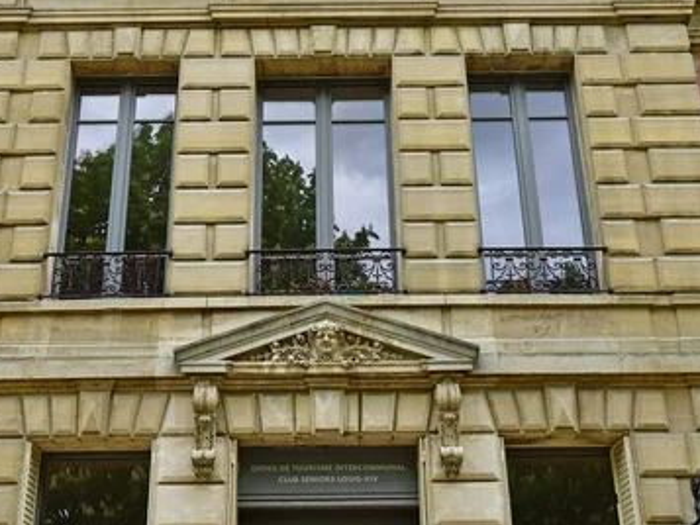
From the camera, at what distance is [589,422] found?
886 centimetres

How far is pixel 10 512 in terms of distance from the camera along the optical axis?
8.48 m

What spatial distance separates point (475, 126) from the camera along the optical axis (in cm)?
1058

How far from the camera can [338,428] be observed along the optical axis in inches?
347

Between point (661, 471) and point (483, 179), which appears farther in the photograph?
point (483, 179)

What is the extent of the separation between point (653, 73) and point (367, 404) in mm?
4432

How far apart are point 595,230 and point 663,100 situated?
1.55m

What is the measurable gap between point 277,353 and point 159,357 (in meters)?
1.00

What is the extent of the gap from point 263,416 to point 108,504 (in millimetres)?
1527

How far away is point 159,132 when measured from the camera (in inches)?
413

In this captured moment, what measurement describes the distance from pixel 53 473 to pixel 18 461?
1.54 ft

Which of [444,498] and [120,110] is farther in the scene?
[120,110]

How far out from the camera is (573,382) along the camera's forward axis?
896 cm

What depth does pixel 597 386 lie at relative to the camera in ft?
29.4

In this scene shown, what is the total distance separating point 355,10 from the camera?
1062 centimetres

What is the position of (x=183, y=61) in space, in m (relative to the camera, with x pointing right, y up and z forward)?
(-1.67, 2.01, 10.45)

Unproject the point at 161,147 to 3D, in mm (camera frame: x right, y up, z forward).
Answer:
(-1871, 1140, 10398)

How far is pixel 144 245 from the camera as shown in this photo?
32.4ft

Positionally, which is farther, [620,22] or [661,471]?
[620,22]

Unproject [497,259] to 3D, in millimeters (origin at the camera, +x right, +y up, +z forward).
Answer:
(1352, 29, 9750)

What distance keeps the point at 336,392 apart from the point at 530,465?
179 cm
